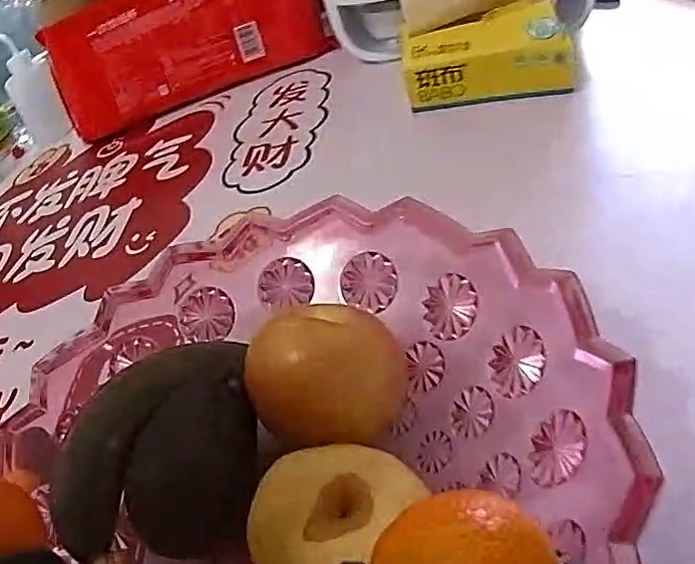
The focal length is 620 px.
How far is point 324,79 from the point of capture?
0.59m

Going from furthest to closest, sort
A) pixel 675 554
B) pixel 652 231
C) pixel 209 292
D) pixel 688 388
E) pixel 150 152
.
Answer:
1. pixel 150 152
2. pixel 652 231
3. pixel 209 292
4. pixel 688 388
5. pixel 675 554

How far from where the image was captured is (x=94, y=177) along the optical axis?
0.58 meters

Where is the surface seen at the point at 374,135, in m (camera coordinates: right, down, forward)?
(0.018, -0.118, 0.479)

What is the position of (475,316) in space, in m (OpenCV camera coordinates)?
(0.054, 0.014, 0.255)

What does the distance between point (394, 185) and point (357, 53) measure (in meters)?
0.23

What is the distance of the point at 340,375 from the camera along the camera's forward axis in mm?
223

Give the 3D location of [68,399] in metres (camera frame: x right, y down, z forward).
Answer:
(-0.138, 0.049, 0.272)

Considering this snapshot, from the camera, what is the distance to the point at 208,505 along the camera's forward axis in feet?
0.73

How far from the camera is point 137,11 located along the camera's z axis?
561 mm

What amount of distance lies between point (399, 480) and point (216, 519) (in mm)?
79

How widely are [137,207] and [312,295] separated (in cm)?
27.2

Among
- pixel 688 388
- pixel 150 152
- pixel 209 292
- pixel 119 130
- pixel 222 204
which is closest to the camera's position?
pixel 688 388

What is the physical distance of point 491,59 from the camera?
447mm

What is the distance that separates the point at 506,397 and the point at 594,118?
0.29m

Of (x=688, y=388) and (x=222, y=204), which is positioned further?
(x=222, y=204)

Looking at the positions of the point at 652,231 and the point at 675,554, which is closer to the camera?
the point at 675,554

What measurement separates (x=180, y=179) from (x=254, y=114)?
0.341 ft

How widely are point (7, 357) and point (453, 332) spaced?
1.134ft

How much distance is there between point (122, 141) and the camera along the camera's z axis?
24.72 inches

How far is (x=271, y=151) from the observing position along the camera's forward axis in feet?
1.65

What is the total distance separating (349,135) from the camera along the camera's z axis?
0.49m

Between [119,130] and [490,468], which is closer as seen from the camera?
[490,468]
